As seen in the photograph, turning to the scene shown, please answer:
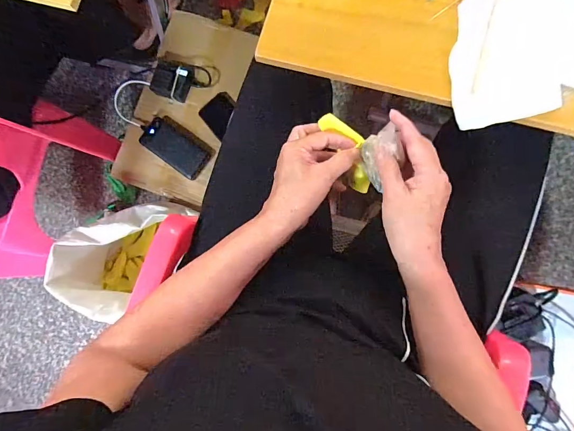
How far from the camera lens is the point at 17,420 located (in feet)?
0.70

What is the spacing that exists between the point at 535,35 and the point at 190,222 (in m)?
0.46

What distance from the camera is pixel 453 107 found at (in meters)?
0.40

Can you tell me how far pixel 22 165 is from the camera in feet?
2.01

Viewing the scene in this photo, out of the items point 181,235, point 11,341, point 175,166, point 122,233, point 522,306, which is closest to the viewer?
point 181,235

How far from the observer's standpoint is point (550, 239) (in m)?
0.82

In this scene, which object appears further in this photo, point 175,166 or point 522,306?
point 175,166

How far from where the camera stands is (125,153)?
759 millimetres

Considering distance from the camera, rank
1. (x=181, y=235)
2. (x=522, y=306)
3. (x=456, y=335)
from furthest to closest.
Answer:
(x=522, y=306)
(x=181, y=235)
(x=456, y=335)

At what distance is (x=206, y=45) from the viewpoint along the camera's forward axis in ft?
2.58

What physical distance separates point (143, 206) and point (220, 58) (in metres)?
0.39

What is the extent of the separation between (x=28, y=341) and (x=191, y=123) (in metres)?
0.80

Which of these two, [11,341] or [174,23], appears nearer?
[174,23]

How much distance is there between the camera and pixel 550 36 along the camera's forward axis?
0.38 meters

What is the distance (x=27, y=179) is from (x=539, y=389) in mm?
1012

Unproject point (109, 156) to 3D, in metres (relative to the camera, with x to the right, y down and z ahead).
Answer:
(-0.475, -0.157, 0.884)

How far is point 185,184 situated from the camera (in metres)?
0.74

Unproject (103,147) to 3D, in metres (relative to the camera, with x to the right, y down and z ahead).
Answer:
(-0.493, -0.183, 0.885)

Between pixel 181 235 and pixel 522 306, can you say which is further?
pixel 522 306

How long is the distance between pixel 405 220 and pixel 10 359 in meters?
1.18

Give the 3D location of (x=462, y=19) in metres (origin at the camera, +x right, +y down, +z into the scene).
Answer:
(0.199, -0.222, 0.391)

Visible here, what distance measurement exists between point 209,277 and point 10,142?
50.7 cm

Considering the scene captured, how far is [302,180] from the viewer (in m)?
0.34
